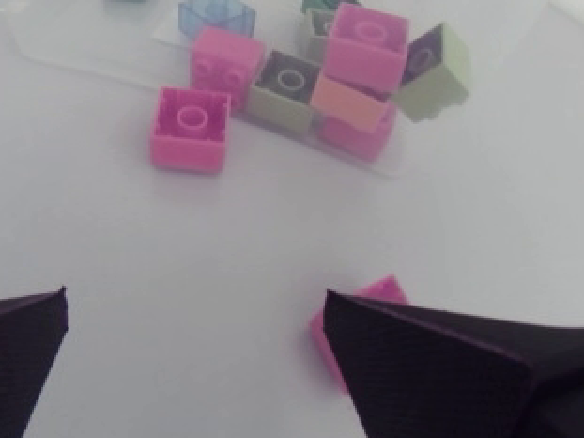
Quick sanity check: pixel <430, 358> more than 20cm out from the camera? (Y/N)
N
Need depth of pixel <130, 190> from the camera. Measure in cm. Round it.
17cm, roughly.
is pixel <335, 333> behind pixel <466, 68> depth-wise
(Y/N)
N
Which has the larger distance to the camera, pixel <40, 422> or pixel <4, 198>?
I think pixel <4, 198>.
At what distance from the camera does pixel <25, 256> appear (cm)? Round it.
Somewhere near 14cm.
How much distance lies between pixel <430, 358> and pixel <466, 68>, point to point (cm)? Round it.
About 13cm.
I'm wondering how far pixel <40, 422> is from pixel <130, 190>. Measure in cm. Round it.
Roughly 10cm in a straight line.
